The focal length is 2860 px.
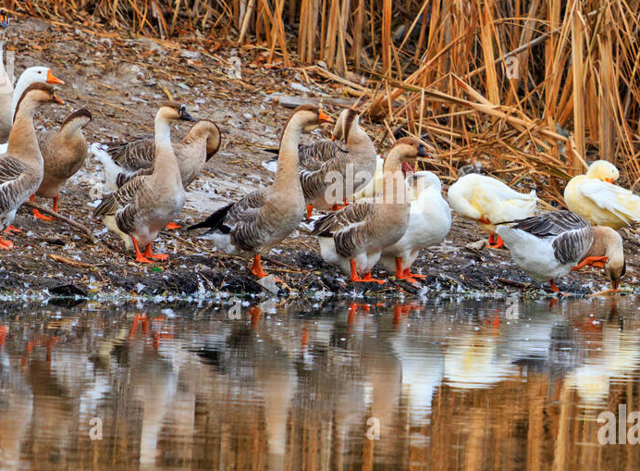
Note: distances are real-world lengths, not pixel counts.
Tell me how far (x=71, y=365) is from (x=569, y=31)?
12.4 metres

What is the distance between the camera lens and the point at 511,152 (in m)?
24.6

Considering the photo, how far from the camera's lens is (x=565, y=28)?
24.8 metres

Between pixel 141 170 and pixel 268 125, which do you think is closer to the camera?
pixel 141 170

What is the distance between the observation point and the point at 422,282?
20.6 metres

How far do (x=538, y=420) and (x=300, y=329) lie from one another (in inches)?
190

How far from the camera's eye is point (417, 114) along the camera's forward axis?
1010 inches

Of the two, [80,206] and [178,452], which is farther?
[80,206]

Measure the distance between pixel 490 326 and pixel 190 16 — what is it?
12.0 meters

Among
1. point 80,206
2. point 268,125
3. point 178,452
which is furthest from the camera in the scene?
point 268,125

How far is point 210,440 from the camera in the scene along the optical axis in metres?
10.5

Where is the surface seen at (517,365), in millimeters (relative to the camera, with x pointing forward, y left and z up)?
(14250, -983, -650)

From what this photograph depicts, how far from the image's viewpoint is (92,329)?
15621mm

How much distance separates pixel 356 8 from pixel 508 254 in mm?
7221

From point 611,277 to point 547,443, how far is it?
407 inches

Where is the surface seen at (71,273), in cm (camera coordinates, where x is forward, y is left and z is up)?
(1847, 160, -24)

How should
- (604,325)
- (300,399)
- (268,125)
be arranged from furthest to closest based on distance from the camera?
(268,125) → (604,325) → (300,399)

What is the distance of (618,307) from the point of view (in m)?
19.9

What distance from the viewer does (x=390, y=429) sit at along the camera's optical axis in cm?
1115

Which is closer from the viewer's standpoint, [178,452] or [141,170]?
[178,452]

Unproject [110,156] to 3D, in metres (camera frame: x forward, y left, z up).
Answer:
(21.22, 1.55, 0.58)

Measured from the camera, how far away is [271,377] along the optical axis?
13093 millimetres

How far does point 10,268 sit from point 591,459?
27.1ft
